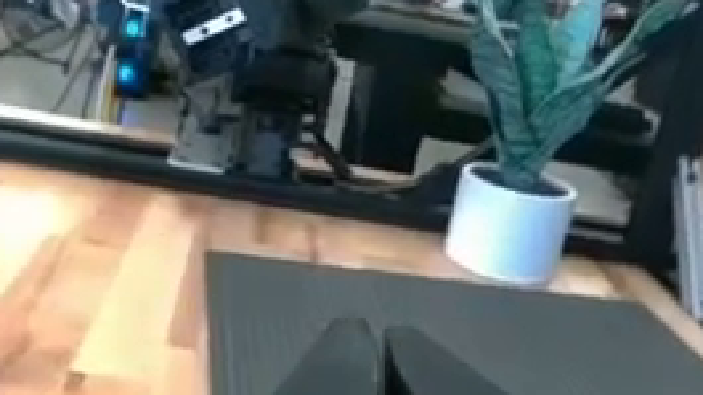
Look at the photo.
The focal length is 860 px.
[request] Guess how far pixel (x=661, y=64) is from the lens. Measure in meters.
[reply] about 0.718 m
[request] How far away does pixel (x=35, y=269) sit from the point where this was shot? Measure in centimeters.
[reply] about 44.1 cm
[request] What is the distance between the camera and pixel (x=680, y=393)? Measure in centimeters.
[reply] about 47.0 cm
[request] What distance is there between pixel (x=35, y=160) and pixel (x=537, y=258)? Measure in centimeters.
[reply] about 36.2 cm
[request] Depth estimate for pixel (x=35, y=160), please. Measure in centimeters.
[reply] about 58.5 cm
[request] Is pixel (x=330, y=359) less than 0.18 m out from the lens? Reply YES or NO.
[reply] YES
